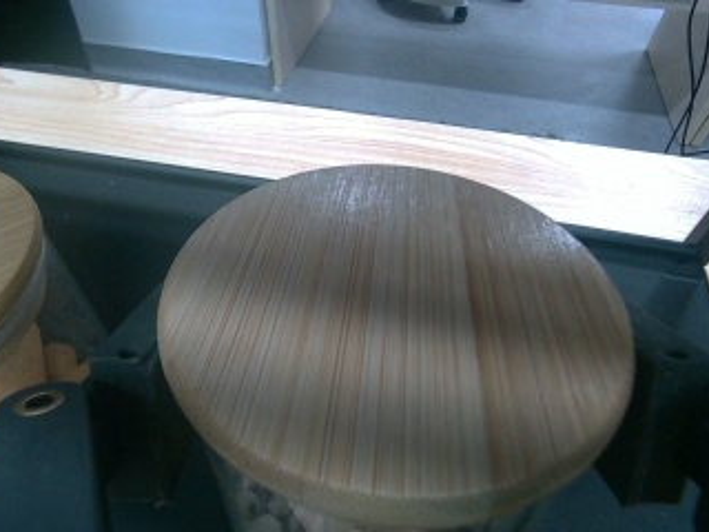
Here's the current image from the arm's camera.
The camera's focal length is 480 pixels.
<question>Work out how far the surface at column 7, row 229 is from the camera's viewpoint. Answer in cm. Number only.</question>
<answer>9.1</answer>
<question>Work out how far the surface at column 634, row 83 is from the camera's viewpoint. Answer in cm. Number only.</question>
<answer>157.7</answer>
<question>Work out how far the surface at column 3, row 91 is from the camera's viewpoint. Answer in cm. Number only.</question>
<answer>30.0</answer>
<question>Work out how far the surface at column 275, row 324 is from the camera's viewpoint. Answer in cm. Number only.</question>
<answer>6.8</answer>
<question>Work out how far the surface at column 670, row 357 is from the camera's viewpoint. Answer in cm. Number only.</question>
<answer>7.1</answer>
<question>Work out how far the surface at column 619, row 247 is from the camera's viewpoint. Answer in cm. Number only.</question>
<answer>21.5</answer>
